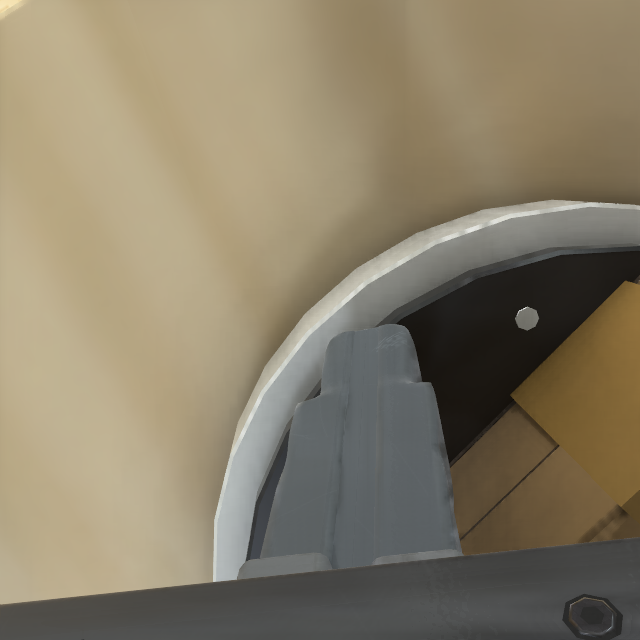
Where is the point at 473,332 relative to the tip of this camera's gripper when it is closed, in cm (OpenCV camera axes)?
(2.5, -0.8, 0.2)

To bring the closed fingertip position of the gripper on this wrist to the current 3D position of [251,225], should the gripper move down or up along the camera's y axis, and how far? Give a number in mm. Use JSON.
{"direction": "up", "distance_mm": 38}

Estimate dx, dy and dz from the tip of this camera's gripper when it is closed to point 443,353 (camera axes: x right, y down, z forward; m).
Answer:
(0.017, -0.002, 0.003)

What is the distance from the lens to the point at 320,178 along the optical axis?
6.99 inches

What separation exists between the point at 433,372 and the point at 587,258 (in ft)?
0.154

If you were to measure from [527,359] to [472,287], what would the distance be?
0.024 metres

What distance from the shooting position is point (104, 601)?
0.069m

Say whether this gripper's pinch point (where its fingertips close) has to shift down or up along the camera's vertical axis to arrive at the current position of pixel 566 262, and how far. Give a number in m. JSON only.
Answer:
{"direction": "up", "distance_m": 0.025}

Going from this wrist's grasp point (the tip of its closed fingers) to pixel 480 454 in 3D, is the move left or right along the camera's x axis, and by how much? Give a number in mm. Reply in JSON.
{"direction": "right", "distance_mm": 26}

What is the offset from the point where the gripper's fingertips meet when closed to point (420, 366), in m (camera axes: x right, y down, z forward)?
(0.012, 0.001, 0.003)

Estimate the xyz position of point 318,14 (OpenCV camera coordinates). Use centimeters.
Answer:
(0.0, -8.4, 16.8)

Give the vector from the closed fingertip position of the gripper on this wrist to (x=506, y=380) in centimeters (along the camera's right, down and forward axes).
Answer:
(3.4, 0.5, 0.5)

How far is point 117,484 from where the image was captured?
19.7cm

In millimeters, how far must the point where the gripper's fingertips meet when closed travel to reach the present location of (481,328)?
28

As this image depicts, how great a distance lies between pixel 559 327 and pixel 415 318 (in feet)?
0.120

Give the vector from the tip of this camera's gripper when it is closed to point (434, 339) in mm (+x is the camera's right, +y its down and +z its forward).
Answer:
(15, -6, 2)

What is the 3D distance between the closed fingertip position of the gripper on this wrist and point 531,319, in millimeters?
41

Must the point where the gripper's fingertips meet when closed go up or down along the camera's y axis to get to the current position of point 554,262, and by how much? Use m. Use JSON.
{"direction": "up", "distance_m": 0.025}

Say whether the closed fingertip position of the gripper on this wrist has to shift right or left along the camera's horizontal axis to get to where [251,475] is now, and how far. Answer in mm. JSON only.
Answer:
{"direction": "left", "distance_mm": 33}

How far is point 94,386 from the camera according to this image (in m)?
0.189
